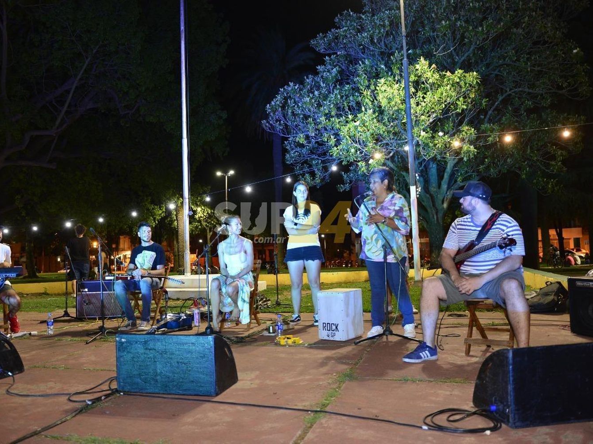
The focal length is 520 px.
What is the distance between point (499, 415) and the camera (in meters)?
2.74

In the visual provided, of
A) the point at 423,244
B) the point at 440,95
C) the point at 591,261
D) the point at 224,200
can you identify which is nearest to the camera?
the point at 440,95

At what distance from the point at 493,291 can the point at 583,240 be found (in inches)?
2065

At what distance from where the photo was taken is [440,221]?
57.8ft

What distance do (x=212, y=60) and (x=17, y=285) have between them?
9.92 metres

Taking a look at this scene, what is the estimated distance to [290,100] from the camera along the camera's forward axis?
16688mm

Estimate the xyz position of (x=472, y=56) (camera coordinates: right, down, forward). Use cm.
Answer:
(505, -476, 1506)

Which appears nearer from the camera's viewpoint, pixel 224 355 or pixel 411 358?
pixel 224 355

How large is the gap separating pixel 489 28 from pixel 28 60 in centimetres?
1319

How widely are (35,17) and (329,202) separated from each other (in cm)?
3327

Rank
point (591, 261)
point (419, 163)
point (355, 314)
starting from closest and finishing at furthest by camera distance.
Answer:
point (355, 314) < point (419, 163) < point (591, 261)

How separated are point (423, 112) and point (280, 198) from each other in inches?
553

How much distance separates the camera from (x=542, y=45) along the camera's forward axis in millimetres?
15506

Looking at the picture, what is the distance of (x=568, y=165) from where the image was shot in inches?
972

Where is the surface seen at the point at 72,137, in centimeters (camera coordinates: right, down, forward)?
(-828, -314, 1903)

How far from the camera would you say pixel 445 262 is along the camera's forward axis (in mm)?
4336

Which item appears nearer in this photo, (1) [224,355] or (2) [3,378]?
(1) [224,355]

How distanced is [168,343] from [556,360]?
2237 mm

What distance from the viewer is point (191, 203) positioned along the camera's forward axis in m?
22.4

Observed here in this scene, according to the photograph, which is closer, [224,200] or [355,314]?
[355,314]

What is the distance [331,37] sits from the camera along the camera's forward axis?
16332 mm

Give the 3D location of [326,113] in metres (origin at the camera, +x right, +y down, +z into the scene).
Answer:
(0.92, -3.36, 16.12)

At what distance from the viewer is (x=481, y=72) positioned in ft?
50.4
